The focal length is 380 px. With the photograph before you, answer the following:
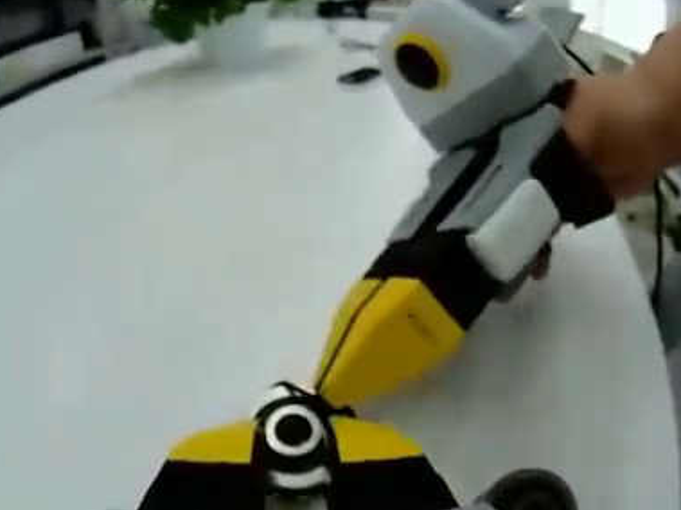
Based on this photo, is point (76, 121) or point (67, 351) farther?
point (76, 121)

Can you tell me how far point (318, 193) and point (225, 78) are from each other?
0.43m

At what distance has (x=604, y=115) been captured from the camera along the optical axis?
0.13 metres

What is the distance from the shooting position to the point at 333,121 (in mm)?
400

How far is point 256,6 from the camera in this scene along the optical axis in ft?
1.96

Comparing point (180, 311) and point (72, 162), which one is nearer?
point (180, 311)

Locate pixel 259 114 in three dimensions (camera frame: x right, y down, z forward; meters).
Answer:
(-0.092, -0.166, 0.421)

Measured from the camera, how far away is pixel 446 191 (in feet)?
0.52

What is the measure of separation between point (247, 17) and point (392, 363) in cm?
70.3

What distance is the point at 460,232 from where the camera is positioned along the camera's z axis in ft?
0.38

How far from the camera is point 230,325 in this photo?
0.590 feet

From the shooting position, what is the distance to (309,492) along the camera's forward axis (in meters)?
0.11

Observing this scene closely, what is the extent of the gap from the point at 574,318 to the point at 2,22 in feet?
9.43

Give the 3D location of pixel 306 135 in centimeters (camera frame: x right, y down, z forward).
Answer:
(-3.2, -11.9, 36.6)

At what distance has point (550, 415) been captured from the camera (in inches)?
5.70

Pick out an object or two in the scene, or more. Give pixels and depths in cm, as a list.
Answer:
- small metal wheel (291, 428): 12.6 cm

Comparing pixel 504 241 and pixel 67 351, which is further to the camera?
pixel 67 351

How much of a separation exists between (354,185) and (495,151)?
6.00 inches
